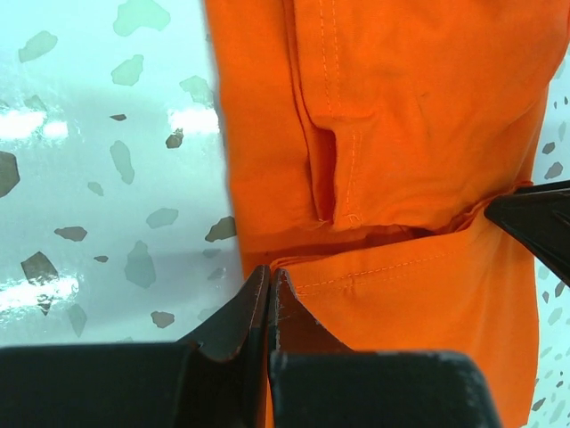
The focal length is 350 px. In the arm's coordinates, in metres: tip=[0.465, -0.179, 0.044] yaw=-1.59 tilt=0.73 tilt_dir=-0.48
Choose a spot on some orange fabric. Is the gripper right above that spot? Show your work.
Orange fabric: at (378, 118)
Where the gripper would land: (254, 257)
Error right in the image: about 0.067 m
Error up in the image: about 0.068 m
Image right, in the arm's axes = (cos(yaw), sin(yaw)) = (cos(-1.59), sin(-1.59)) = (-0.019, -1.000)
Image up, in the arm's axes = (-sin(yaw), cos(yaw)) = (1.000, -0.019)
Move = error right * image right + error up * image up = 0.067 * (-0.019, -1.000) + 0.068 * (1.000, -0.019) = (0.067, -0.068) m
Goal = tip + move = (0.465, -0.179) + (0.067, -0.068) = (0.532, -0.247) m
Distance to move = sqrt(0.067^2 + (-0.068)^2) = 0.095 m
Lined up (within 0.02 m)? 0.095 >= 0.02, so no
